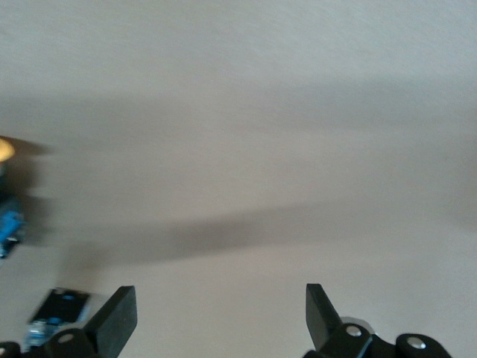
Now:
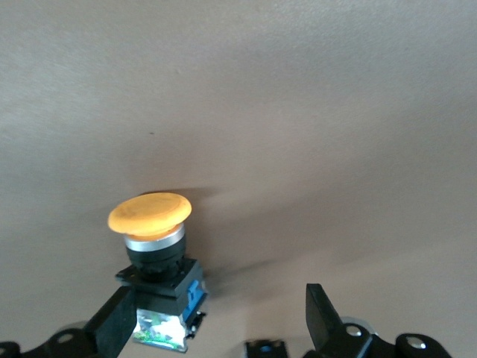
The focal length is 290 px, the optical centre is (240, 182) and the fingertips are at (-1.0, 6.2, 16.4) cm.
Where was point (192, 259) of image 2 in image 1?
[10, 193]
